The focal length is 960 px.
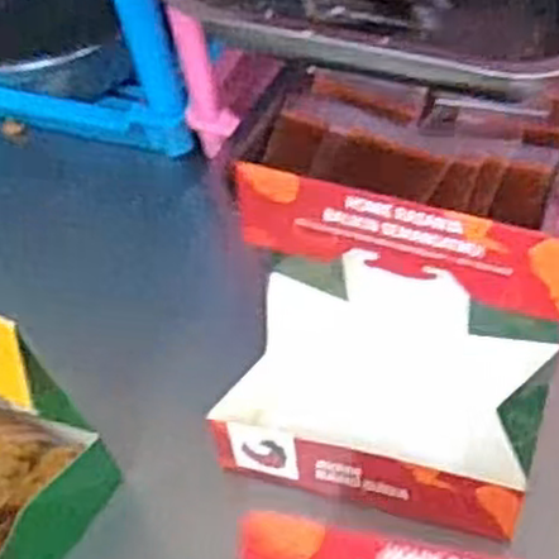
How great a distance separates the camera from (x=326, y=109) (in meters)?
0.626

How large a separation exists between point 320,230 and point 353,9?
0.109 metres

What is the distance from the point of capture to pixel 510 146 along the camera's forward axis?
0.599m

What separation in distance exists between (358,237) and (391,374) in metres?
0.104

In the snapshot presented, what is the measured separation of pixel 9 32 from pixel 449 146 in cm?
40.3

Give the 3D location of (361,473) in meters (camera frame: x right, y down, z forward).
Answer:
(0.045, 0.107, 0.520)

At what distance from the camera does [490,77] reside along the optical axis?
42.4 centimetres

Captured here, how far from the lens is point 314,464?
531 millimetres

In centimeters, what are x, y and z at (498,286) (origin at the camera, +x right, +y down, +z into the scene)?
(10.8, 0.3, 46.8)

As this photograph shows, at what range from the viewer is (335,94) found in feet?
2.088

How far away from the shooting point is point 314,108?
2.054ft

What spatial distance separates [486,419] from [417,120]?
0.203 m

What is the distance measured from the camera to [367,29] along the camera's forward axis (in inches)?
19.40

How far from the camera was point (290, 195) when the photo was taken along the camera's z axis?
1.599ft

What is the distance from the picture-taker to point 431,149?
610mm

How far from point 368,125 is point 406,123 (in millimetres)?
25

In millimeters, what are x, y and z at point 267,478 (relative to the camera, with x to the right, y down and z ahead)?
(-7, 114, 543)
